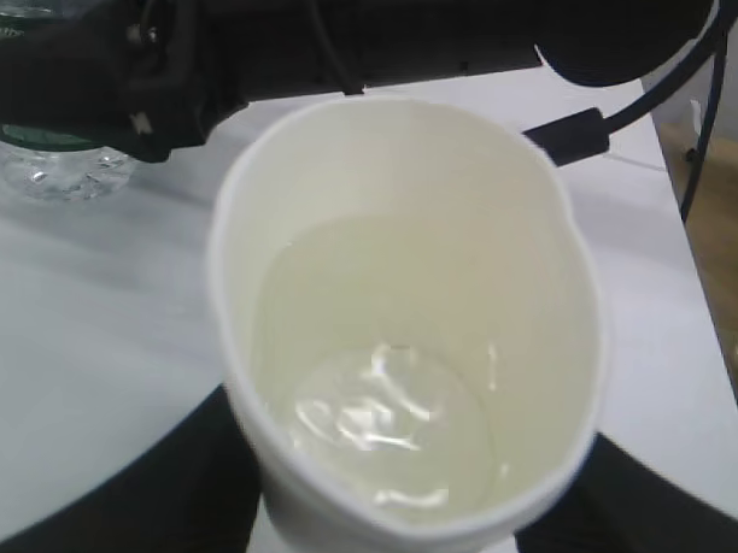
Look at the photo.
Estimate how far from the lens the spot at pixel <169, 240> is. Round it. Tell me briefly.

It's 10 inches away.

Checking: how far is the spot at pixel <205, 312> from my camera right now? Round it. Tell me briefly.

Its depth is about 9 inches.

If you measured straight from the spot at pixel <46, 200> to the spot at pixel <157, 309> with a ruler, what would you get? Round it. Tell me briefly.

Estimated: 3 inches.

Is the spot at pixel <7, 249> or the spot at pixel <508, 106> the nearer one? Tell me briefly.

I'd say the spot at pixel <7, 249>.

